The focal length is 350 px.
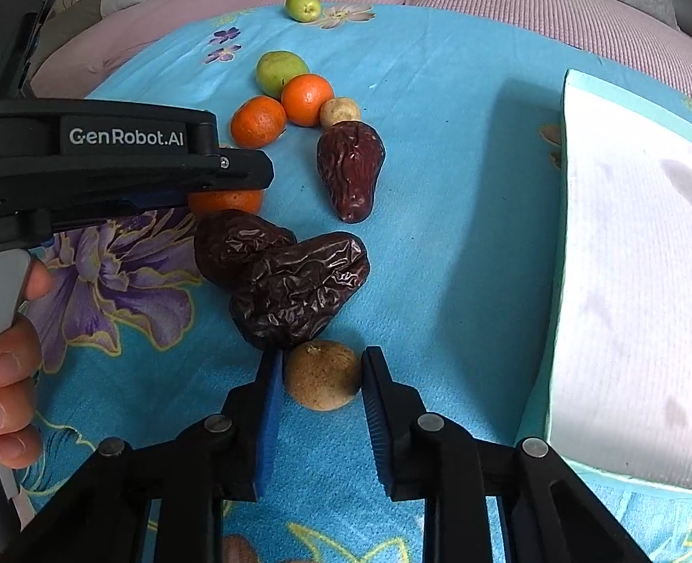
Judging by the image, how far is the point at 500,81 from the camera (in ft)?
0.703

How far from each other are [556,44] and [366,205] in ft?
1.001

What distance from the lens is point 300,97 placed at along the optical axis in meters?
0.195

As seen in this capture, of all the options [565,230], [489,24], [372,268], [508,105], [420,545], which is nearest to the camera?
[420,545]

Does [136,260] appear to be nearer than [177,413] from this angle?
No

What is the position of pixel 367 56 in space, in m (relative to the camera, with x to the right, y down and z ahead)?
(0.021, -0.186, 0.249)

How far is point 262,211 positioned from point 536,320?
13.8 cm

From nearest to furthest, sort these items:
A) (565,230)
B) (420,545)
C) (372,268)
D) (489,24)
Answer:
(420,545)
(565,230)
(372,268)
(489,24)

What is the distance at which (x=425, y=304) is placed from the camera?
0.136 meters

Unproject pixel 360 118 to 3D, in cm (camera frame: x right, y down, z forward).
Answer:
(1.0, -9.9, 19.9)

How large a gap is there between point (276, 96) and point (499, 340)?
21.6 cm

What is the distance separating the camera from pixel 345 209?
0.153 meters

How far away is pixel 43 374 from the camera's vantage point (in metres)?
0.133

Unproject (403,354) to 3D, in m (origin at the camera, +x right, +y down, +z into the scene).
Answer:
(0.021, 0.027, 0.127)

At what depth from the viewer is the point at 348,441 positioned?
113mm

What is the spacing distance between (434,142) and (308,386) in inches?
5.89

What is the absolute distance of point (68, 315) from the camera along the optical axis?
5.96 inches

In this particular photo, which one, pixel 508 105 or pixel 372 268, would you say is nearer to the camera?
pixel 372 268

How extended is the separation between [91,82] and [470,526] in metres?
1.179

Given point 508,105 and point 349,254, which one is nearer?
point 349,254

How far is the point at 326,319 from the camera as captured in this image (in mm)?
129

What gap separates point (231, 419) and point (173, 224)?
13.7cm

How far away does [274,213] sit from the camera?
0.559ft
